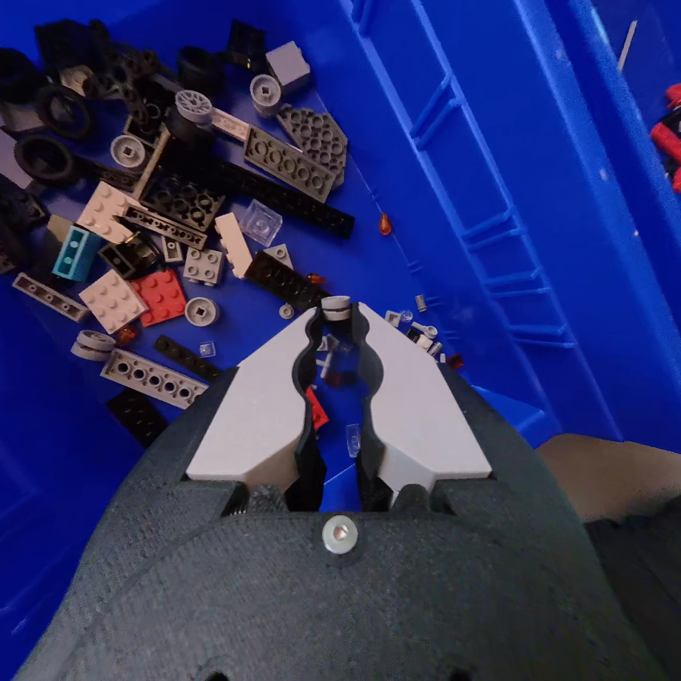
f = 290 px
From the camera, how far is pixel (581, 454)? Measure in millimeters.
Depth: 203 mm.

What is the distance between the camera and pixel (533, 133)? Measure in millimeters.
I'd estimate 81 mm.

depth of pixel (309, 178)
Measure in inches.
6.0 in, roughly.

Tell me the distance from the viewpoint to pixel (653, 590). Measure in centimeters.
Approximately 15.6 cm.

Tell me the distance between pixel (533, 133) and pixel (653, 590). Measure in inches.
roughly 9.3 in

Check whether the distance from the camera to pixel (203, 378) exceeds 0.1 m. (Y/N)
Y

